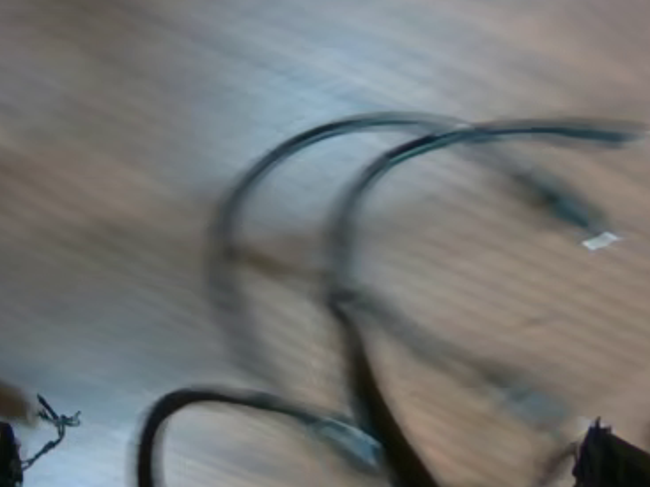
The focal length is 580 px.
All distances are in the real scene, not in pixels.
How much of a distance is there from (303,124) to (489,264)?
9.2 cm

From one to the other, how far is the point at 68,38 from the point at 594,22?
18.3 centimetres

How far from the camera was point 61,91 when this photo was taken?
17.2cm

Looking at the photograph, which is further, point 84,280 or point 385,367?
point 385,367

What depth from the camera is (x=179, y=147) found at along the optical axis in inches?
7.27

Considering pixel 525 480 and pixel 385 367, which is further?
pixel 525 480

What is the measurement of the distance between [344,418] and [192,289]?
8.0 cm

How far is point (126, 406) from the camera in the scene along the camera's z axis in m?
0.199

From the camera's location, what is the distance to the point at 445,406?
0.775 feet

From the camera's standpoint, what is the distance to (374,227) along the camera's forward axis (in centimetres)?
21.0

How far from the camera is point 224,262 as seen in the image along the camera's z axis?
0.647 feet

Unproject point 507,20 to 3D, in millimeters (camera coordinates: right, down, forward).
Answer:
(64, -79, 207)

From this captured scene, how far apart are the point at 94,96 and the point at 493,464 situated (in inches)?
8.48

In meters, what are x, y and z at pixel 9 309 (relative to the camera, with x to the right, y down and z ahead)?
(-0.102, 0.021, 0.181)

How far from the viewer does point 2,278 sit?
17.8 centimetres

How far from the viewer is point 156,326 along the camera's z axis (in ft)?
0.641

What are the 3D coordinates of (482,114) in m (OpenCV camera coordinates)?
(0.057, -0.047, 0.212)

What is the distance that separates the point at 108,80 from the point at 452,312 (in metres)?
0.149

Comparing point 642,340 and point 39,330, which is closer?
point 39,330

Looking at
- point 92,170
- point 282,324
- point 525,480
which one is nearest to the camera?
point 92,170

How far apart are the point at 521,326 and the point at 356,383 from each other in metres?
0.073

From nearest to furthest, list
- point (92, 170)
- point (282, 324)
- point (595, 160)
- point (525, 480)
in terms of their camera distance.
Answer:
point (92, 170), point (282, 324), point (595, 160), point (525, 480)

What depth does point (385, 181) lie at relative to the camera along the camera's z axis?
0.207m
